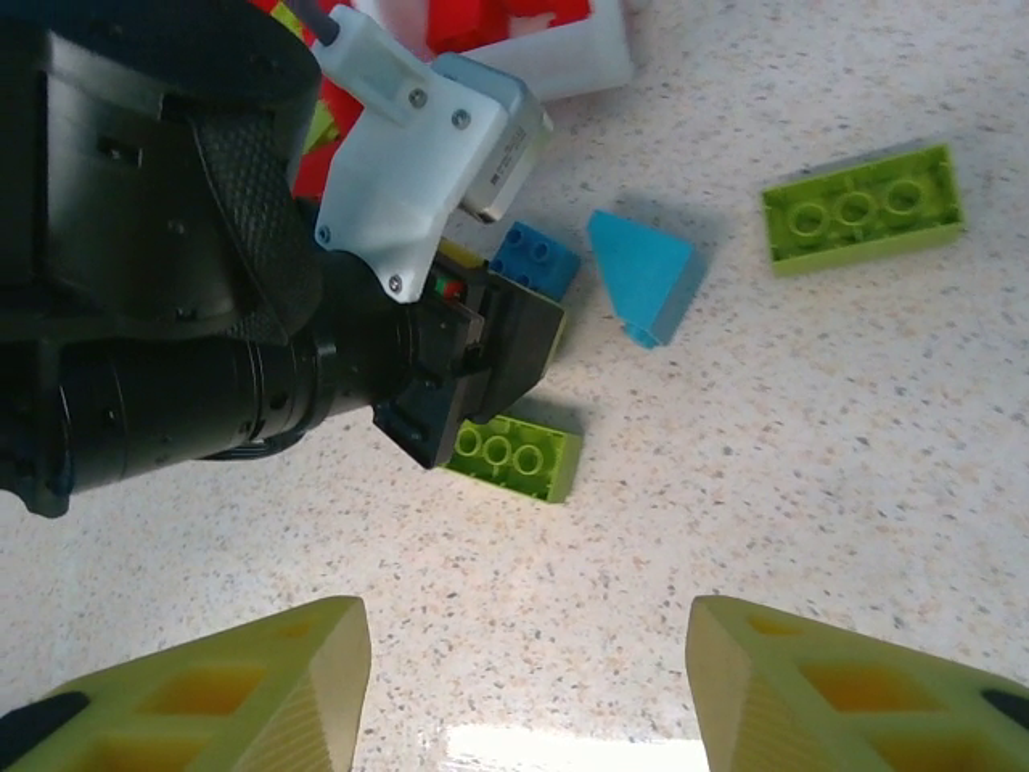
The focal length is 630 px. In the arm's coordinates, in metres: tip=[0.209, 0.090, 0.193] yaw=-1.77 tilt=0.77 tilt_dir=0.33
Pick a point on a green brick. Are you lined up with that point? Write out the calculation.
Green brick: pixel (515, 455)
Spot straight below the gripper: (725, 553)
Gap right in the picture ~ -0.084 m
Gap up in the picture ~ 0.042 m
Picture right, in the arm's axes = (cos(yaw), sin(yaw)) = (cos(-1.77), sin(-1.77)) = (-0.198, -0.980)
Picture up, in the arm's axes = (-sin(yaw), cos(yaw)) = (0.980, -0.198)
Move = gap right * picture right + gap up * picture up = -0.084 * (-0.198, -0.980) + 0.042 * (0.980, -0.198) = (0.058, 0.074) m
Target = tip + move = (0.209, 0.090) + (0.058, 0.074) = (0.267, 0.164) m
Distance to move = sqrt(0.058**2 + 0.074**2) = 0.094 m
Lined up (within 0.02 m)? 0.094 >= 0.02, so no
